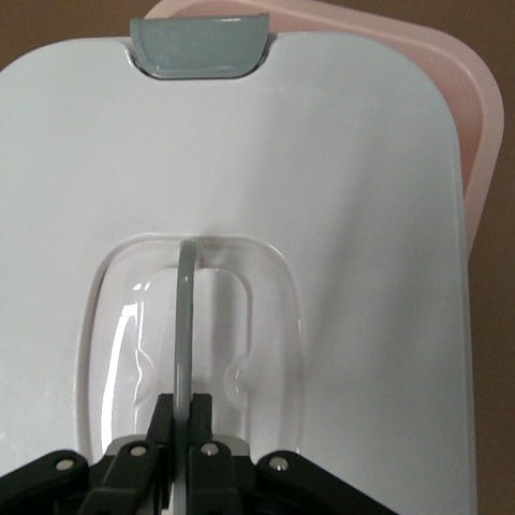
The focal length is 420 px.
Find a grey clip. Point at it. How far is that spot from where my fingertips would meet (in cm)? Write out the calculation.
Where the fingertips would meet: pixel (183, 419), depth ≈ 16.4 cm
Grey clip: pixel (174, 47), depth ≈ 19.4 cm
Ahead = object depth - fingertip depth = 19.4 - 16.4 = 3.0 cm
Right of the fingertips ≈ -0.6 cm
Down from the fingertips ≈ -16.3 cm
Distance = √(ahead² + right² + down²) = √(3.0² + (-0.6)² + (-16.3)²) = 16.6 cm
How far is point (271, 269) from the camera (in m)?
0.197
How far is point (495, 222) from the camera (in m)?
0.303
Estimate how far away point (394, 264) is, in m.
0.189
